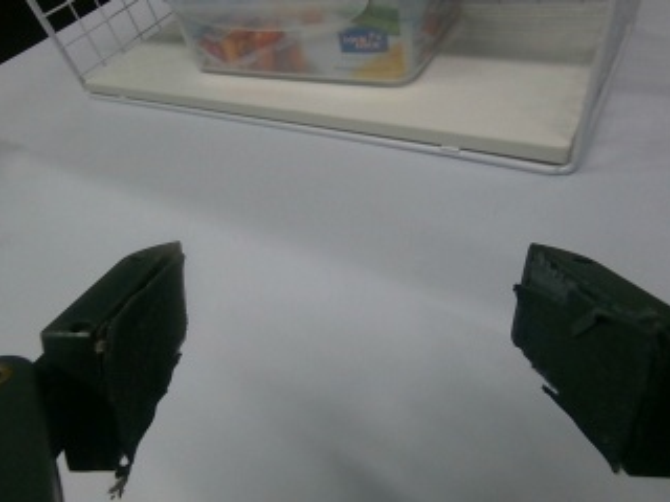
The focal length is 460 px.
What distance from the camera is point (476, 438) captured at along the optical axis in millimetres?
151

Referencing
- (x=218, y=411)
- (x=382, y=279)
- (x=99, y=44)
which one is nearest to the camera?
(x=218, y=411)

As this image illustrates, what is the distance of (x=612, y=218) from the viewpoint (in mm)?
202

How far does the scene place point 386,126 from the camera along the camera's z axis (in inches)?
10.22

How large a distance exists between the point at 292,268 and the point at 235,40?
0.599 feet

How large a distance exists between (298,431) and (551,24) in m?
0.29

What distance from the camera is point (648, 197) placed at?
0.21 meters

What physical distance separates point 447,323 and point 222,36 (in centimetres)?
24.9

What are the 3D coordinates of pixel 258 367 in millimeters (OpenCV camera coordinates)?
(-31, 47, 182)

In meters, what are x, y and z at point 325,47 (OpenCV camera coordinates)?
(-0.006, -0.123, 0.274)

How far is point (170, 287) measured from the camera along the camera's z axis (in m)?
0.08

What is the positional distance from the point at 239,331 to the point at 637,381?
0.15m

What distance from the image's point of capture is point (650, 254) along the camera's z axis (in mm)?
187

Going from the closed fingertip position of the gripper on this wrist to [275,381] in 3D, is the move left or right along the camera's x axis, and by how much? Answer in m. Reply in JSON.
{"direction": "left", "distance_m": 0.025}

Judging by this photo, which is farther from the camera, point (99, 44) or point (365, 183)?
point (99, 44)

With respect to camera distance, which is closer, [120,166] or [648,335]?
[648,335]

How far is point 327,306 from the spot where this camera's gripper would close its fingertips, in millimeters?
86

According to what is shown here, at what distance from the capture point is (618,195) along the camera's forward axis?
210mm

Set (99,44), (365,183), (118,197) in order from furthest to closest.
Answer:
(99,44) > (118,197) > (365,183)

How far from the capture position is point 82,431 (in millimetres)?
65

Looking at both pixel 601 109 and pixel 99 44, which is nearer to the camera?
pixel 601 109

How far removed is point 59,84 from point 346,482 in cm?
46.1

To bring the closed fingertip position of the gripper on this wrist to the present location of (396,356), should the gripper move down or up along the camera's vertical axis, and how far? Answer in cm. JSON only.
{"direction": "down", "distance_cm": 3.4}

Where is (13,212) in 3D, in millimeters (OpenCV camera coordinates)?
(-218, -26, 293)

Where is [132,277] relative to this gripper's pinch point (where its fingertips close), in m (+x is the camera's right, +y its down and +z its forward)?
(-0.037, -0.002, -0.035)

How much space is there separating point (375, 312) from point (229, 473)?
0.270 feet

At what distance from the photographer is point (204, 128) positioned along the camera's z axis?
32.1 cm
